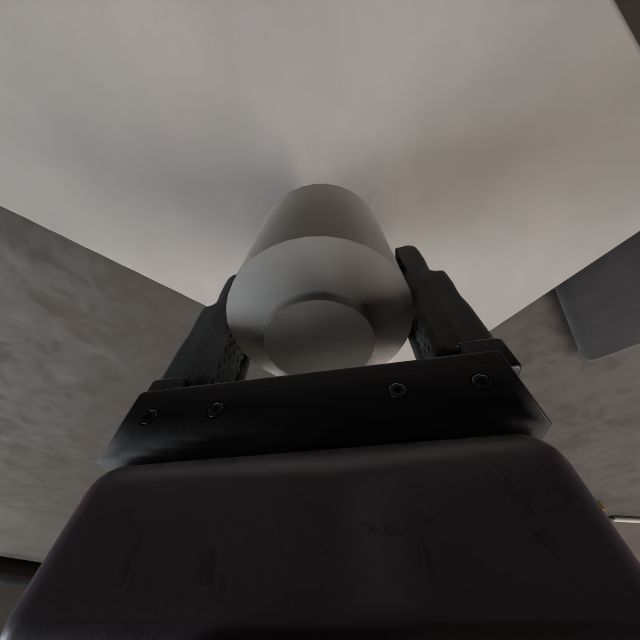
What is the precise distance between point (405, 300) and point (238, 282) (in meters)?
0.062

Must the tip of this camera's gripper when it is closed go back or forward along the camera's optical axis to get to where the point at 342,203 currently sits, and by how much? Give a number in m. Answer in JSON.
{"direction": "back", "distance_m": 0.029}

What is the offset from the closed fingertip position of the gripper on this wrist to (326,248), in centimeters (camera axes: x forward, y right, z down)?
(-6.2, 0.1, -0.3)

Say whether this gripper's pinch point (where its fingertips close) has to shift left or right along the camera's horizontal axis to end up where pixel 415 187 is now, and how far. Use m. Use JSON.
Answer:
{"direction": "right", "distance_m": 0.064}

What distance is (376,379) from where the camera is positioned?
6.4 cm

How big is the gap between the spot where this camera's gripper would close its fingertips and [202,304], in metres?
0.173

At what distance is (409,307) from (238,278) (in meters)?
0.065

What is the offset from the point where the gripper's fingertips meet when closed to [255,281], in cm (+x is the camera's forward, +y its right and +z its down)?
(-5.6, -2.4, 0.7)

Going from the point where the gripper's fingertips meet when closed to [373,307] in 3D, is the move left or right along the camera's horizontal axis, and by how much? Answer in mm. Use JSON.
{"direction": "right", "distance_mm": 18}

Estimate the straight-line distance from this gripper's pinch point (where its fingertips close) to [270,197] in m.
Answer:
0.087

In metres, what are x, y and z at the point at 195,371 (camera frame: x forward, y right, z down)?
(0.093, -0.043, 0.018)

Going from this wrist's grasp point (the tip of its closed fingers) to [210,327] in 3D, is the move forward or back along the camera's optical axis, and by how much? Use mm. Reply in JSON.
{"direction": "back", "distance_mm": 40}

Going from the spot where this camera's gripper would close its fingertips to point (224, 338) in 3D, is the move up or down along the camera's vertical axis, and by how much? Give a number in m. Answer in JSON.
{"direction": "down", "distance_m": 0.028}

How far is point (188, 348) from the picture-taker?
4.05 inches

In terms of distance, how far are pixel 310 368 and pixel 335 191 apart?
91 millimetres

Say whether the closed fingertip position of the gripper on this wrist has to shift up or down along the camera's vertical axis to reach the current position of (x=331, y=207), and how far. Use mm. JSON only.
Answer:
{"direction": "up", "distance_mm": 27}

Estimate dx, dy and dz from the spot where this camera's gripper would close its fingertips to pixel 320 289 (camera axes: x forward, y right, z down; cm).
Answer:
(-5.9, -0.1, 1.0)

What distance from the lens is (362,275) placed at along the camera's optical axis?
93 millimetres

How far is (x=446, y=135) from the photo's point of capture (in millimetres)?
167

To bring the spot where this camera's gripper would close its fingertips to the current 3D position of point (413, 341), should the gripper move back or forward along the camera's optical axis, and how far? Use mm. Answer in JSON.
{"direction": "back", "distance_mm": 36}
